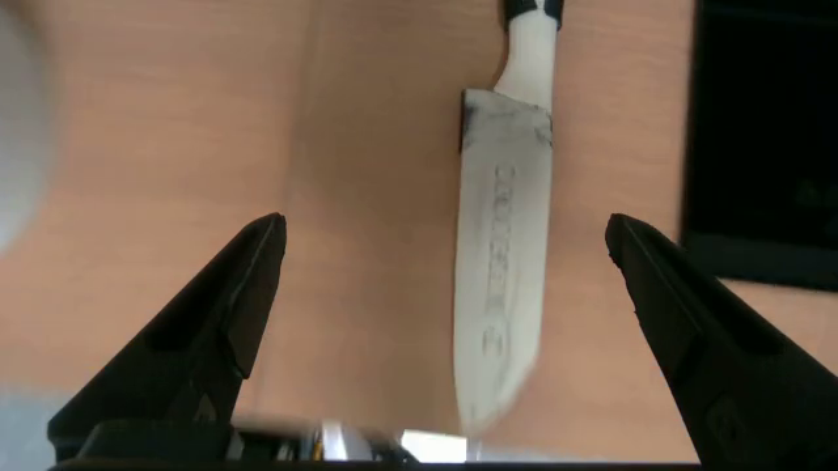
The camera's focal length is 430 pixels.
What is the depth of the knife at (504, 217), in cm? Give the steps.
True size ≈ 4.7 cm
Endpoints: (458, 215), (547, 220)
Size in pixels = sqrt((547 - 458)^2 + (220 - 215)^2) = 89 px
Distance from the camera = focal length * true size / size in pixels = 430 * 4.7 / 89 = 22.7 cm
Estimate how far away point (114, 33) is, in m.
0.24
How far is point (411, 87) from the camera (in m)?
0.25
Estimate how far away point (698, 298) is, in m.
0.09
